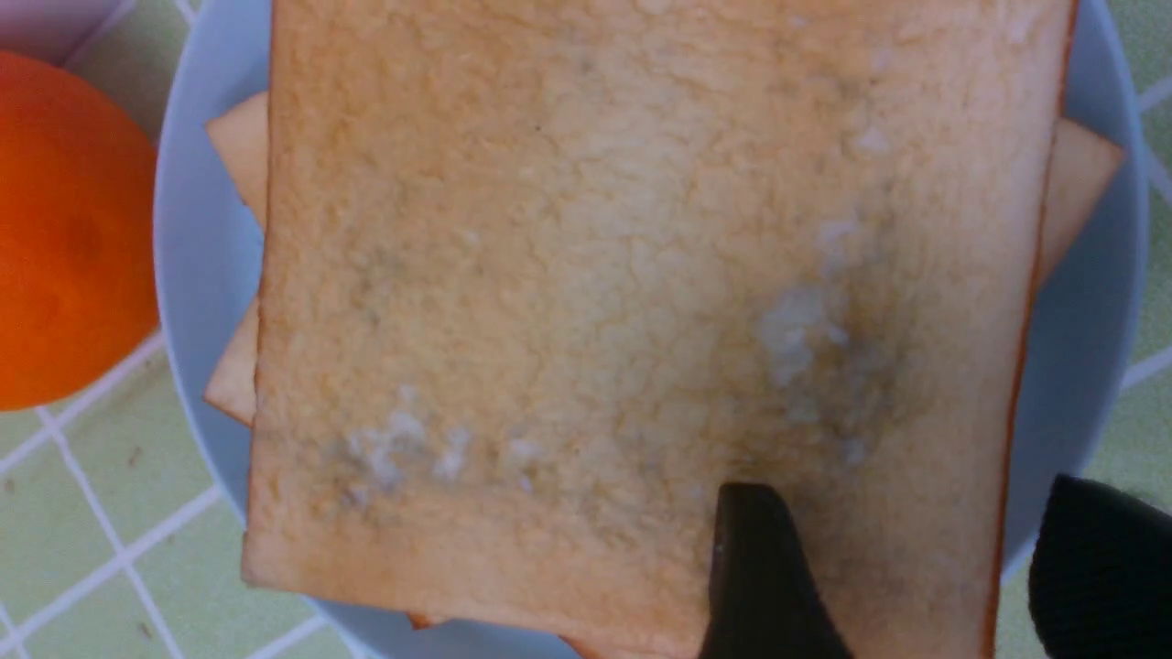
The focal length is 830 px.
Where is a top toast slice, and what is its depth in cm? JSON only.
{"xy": [623, 274], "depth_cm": 11.4}
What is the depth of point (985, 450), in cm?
10.8
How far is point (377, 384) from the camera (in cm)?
12.1
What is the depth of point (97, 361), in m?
0.188
